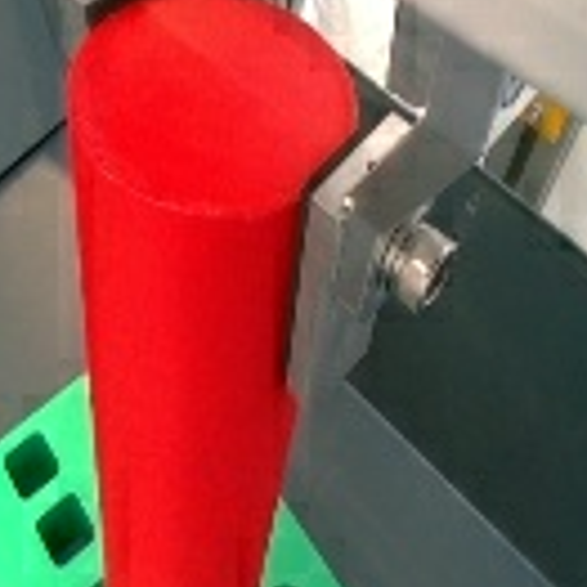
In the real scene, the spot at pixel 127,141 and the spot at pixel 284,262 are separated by 2.9 cm, point to point.
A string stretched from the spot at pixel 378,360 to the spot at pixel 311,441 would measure 6.2 cm.
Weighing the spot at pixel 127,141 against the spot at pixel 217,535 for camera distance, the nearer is the spot at pixel 127,141.
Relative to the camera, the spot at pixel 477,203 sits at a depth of 42.1 cm.
